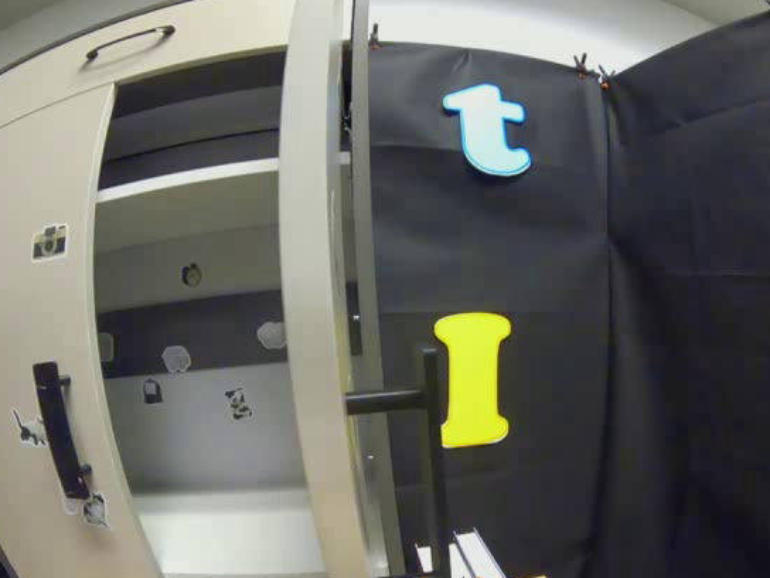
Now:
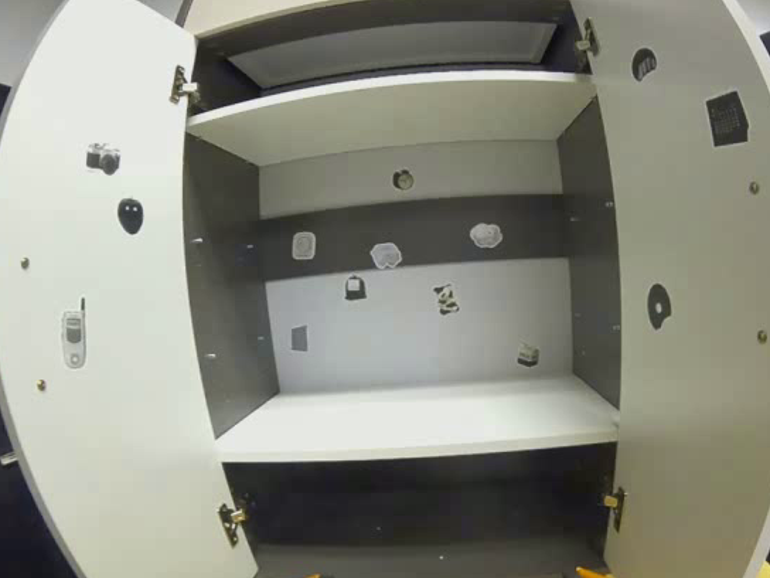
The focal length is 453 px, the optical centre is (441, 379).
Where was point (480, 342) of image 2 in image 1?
[274, 449]
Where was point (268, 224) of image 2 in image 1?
hidden
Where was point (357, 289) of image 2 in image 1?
[154, 393]
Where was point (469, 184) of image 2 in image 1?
[255, 279]
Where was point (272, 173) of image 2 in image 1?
hidden
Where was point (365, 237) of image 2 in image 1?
[158, 340]
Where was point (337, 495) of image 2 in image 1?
out of view
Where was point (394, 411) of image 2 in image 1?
[176, 526]
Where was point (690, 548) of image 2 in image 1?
out of view
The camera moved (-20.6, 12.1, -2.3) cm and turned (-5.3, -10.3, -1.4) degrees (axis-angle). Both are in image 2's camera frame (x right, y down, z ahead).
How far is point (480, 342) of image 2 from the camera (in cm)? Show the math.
In image 1: (274, 449)
Lens distortion: too large to triangulate
Depth by eye ≈ 74.2 cm
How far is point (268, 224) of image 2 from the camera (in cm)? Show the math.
In image 1: hidden, so can't triangulate
Depth by eye ≈ 68.8 cm
